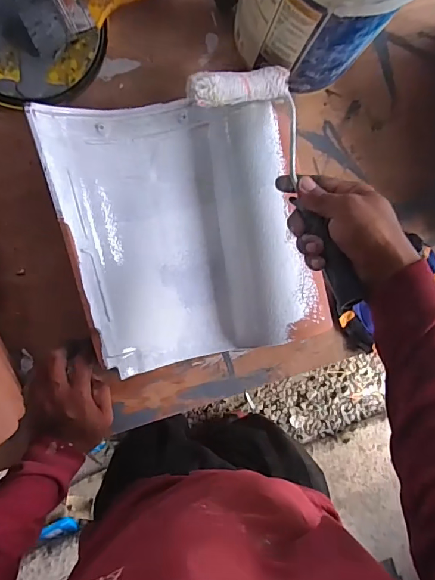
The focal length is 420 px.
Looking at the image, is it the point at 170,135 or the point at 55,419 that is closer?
the point at 55,419

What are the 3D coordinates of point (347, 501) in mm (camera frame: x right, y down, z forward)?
(408, 667, 1297)

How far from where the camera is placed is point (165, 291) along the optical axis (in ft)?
1.76

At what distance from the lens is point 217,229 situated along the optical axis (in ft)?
1.78

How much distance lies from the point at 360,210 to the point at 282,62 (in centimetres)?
23.9

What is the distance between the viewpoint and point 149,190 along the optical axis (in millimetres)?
528

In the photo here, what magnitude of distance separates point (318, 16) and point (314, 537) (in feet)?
1.59

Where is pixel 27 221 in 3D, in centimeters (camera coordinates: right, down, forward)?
(-23.9, -8.5, 53.2)

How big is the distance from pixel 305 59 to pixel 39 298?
0.42 m

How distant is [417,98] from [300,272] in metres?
0.30

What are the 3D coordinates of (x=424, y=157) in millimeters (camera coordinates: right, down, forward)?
(285, -181, 610)

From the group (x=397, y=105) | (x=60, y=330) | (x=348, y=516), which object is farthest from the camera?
(x=348, y=516)

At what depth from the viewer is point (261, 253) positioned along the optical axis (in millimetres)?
521

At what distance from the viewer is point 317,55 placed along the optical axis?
0.49 metres

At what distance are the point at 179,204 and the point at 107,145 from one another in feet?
0.35

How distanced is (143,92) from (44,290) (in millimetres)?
284

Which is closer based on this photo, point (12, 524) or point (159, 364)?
point (12, 524)

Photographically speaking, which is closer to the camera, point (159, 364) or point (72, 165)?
point (72, 165)

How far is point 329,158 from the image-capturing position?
0.59m

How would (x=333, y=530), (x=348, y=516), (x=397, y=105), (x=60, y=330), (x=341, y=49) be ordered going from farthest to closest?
(x=348, y=516)
(x=397, y=105)
(x=60, y=330)
(x=341, y=49)
(x=333, y=530)

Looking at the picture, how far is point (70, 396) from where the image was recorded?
48.6cm

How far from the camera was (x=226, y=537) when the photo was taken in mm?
306

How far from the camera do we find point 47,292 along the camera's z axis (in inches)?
20.92
